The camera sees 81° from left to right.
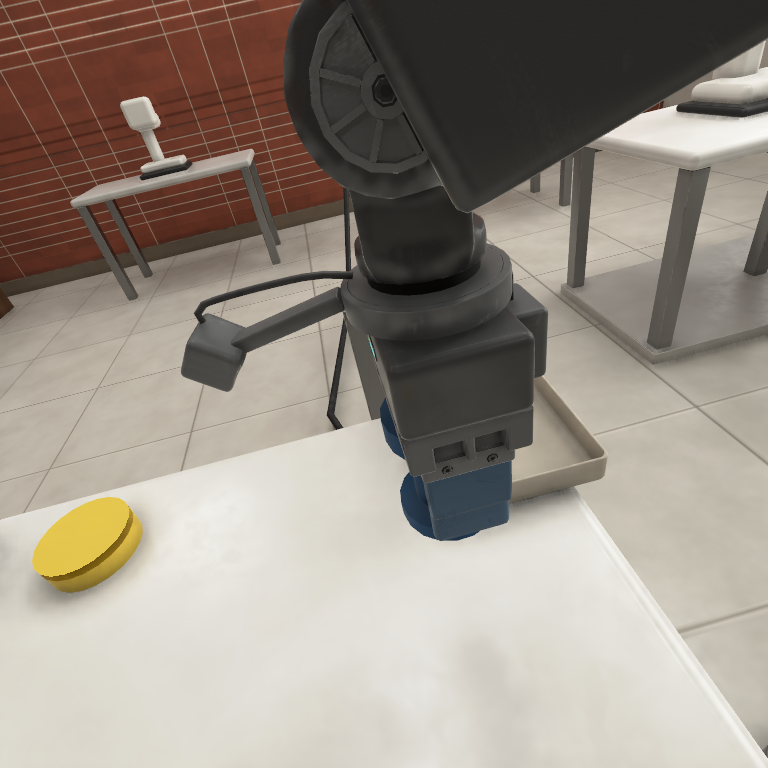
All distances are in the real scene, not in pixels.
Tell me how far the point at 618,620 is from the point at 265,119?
4263 mm

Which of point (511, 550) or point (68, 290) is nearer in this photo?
point (511, 550)

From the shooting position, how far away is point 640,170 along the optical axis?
3600 millimetres

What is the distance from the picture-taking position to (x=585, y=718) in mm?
278

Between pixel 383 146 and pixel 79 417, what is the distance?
2533 millimetres

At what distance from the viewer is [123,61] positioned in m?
3.333

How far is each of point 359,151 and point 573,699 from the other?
337mm

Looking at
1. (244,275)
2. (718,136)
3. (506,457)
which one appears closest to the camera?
(506,457)

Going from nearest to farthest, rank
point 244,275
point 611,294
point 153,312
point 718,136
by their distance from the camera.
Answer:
1. point 718,136
2. point 611,294
3. point 153,312
4. point 244,275

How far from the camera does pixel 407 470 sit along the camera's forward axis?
1.534 feet

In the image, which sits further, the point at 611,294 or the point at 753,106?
the point at 611,294

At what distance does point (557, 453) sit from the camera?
0.445m

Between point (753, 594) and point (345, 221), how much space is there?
2.274 m

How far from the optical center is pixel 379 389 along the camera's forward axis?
3.382ft

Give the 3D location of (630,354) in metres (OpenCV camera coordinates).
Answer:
(0.971, -0.116, 1.774)

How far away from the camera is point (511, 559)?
369 millimetres

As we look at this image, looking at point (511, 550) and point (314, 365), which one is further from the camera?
point (314, 365)

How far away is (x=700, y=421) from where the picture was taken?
1.439 meters

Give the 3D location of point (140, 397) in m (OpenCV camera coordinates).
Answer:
(-1.193, 0.066, 2.206)

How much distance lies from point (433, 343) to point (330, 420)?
5.130 ft

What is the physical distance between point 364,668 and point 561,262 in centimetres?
259.4

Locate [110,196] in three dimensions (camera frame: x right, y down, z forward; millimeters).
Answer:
(-1793, -1229, 2953)

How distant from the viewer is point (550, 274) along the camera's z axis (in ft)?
8.026
